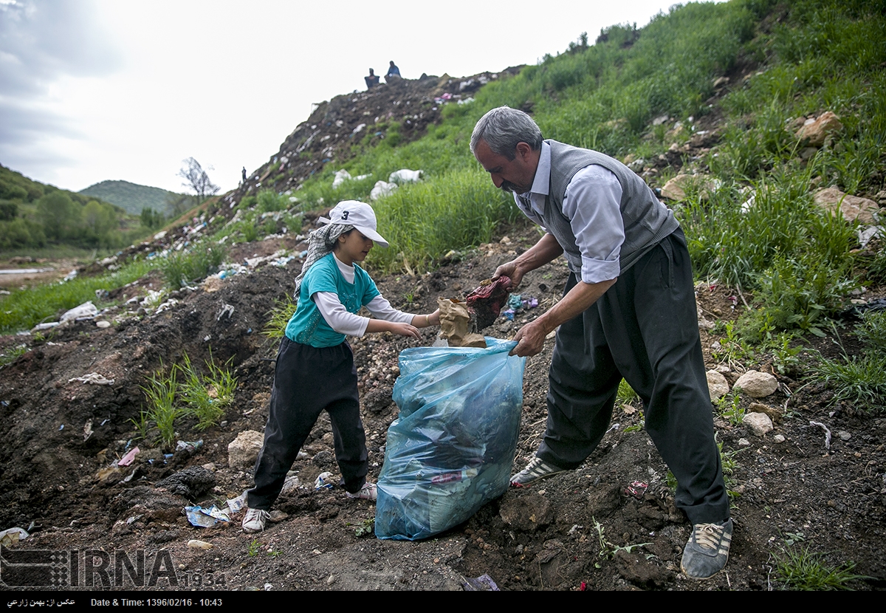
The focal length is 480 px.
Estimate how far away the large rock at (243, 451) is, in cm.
314.6
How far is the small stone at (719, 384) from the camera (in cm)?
249.4
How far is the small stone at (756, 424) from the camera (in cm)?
222.7
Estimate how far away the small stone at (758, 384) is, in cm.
240.4
